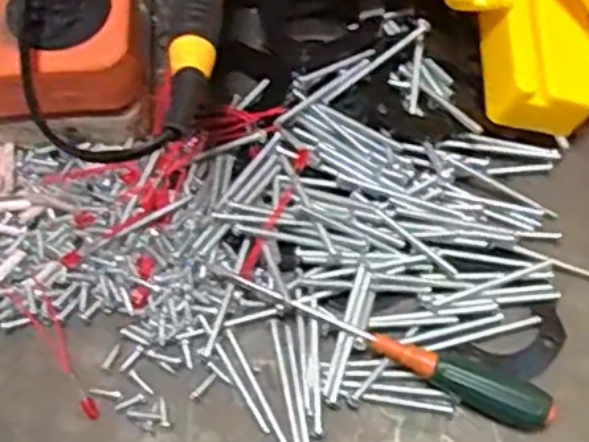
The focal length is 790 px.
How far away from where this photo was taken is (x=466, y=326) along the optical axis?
0.332 meters

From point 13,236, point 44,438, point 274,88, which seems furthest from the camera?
point 274,88

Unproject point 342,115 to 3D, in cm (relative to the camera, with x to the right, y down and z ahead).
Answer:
(2.2, -4.9, 37.6)

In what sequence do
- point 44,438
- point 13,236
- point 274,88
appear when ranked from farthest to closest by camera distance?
point 274,88, point 13,236, point 44,438

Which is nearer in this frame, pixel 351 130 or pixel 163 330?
pixel 163 330

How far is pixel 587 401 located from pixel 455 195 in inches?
4.09

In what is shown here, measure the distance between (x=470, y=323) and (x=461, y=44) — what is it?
0.135 meters

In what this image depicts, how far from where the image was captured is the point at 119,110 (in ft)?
1.150

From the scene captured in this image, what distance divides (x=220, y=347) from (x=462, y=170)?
0.136m

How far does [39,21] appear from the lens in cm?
32.3

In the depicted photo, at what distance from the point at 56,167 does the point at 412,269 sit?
0.166m

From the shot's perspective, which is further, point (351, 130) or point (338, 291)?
point (351, 130)

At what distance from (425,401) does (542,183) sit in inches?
4.78

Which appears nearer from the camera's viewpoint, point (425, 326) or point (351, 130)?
point (425, 326)

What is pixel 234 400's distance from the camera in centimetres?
32.5

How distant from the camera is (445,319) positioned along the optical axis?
0.333m

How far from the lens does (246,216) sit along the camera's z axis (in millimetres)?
341

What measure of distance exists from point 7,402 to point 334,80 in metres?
0.204

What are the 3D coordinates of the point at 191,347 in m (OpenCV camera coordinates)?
(-0.043, 0.053, 0.331)

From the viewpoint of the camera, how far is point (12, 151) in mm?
361

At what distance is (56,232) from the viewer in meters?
0.350

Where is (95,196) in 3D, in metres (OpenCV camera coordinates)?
(-0.088, -0.011, 0.354)

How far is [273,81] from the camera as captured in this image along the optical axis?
384mm
